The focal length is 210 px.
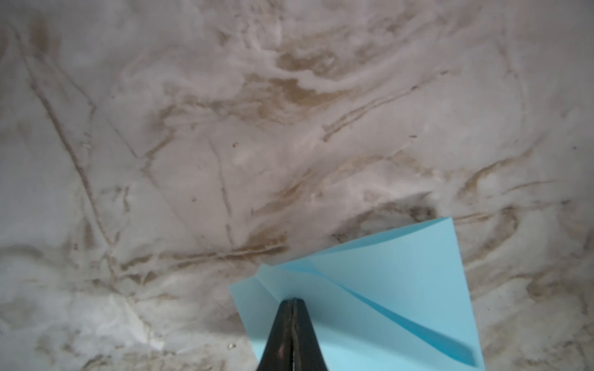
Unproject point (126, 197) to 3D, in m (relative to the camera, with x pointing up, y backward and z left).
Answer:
(-0.001, -0.093, 0.074)

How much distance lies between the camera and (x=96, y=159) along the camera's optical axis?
0.299 feet

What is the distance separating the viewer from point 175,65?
0.279ft

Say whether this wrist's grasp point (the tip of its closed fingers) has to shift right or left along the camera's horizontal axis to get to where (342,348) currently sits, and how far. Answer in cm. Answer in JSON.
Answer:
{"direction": "right", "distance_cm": 2.5}

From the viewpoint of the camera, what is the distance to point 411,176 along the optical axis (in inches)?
3.45

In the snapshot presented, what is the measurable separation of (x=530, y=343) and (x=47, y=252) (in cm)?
22.9

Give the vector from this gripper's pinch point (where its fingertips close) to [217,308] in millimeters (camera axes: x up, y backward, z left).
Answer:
(1, -5, 34)

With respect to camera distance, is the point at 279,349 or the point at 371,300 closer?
the point at 279,349

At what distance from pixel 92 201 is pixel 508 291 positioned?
7.51 inches

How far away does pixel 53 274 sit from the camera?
9.9cm

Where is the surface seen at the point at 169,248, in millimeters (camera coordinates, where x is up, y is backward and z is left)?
(-23, -95, 57)

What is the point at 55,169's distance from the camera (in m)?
0.09

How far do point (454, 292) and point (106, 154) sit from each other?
16.3cm

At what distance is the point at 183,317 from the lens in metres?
0.10

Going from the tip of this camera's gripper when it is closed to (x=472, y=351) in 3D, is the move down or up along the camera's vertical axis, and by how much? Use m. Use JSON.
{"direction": "down", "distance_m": 0.017}

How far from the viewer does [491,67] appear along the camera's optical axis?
0.08m

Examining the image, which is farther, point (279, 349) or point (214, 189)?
point (214, 189)

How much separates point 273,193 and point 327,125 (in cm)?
3.5

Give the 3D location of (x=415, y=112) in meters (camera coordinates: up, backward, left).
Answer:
(0.032, -0.084, -0.050)

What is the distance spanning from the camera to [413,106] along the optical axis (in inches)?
3.31

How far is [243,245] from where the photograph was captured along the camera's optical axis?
9.4 centimetres

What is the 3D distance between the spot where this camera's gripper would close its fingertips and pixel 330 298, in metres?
0.02

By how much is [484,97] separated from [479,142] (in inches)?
0.64

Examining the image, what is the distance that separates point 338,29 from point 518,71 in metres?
0.07
